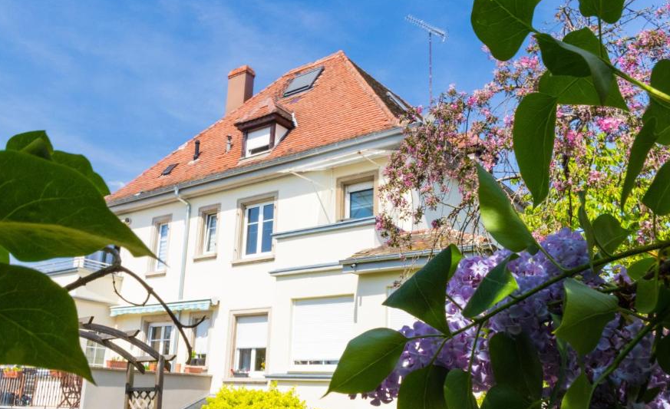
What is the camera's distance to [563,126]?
7460 mm

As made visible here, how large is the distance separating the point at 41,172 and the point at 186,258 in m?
16.8

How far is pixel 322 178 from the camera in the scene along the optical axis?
14667 millimetres

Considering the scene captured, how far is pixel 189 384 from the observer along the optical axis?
14.6 meters

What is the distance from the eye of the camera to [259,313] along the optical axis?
14.7 m

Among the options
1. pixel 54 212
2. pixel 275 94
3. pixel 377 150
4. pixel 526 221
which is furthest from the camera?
pixel 275 94

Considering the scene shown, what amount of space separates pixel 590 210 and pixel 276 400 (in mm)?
5838

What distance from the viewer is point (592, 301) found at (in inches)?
20.4

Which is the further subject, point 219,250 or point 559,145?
point 219,250

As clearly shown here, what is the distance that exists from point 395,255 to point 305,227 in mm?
3163

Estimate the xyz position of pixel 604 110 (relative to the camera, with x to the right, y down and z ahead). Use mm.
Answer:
(2553, -895, 6300)

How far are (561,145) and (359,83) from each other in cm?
1061

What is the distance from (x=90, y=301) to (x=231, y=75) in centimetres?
822

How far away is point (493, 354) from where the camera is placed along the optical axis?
2.20 ft

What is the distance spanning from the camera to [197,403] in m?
14.6

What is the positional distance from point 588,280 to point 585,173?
24.7ft

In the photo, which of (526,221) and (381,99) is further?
(381,99)

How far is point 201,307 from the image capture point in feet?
50.8

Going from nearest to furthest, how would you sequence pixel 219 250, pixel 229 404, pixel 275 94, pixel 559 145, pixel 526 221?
pixel 559 145, pixel 526 221, pixel 229 404, pixel 219 250, pixel 275 94

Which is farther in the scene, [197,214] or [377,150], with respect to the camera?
[197,214]

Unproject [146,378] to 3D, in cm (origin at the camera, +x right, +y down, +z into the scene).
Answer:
(-416, 384, 1447)

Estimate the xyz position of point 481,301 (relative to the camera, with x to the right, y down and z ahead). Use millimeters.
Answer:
(141, 93, 636)

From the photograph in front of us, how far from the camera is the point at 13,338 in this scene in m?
0.28
